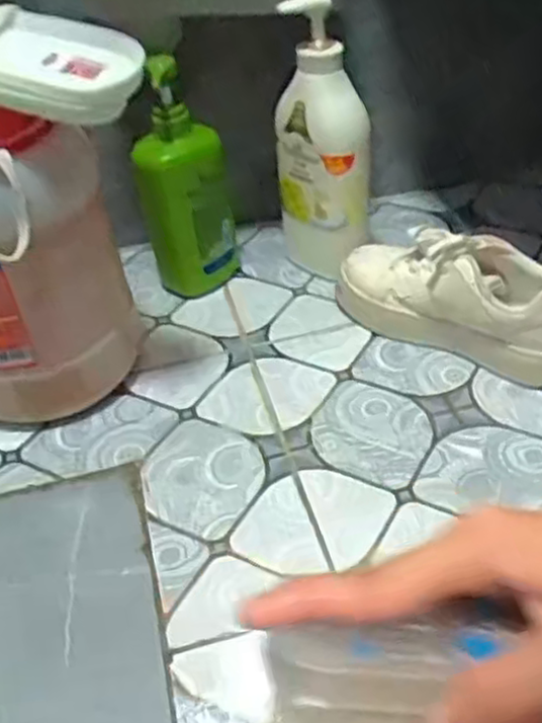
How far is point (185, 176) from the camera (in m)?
0.715
